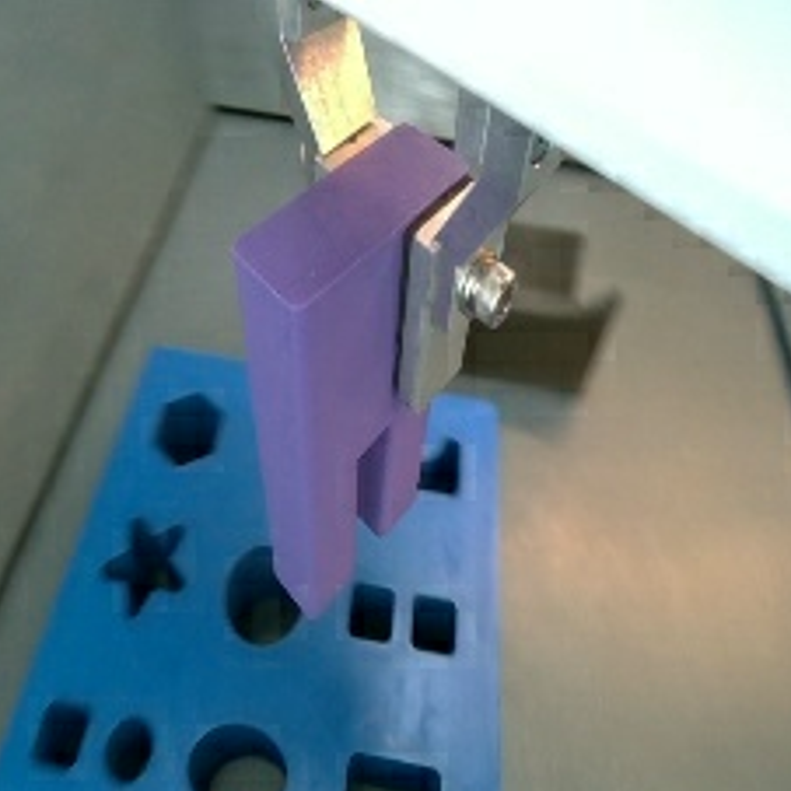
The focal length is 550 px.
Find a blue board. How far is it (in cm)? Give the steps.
Position in the image: (180, 722)
Edges: (54, 621), (498, 621)
Size in pixels = 498 - 54 = 444 px
True size: about 22.7 cm
Depth = focal length * true size / size in pixels = 550 * 22.7 / 444 = 28.1 cm
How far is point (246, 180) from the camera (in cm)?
52.6
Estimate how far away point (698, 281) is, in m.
0.480
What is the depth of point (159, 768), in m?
0.247
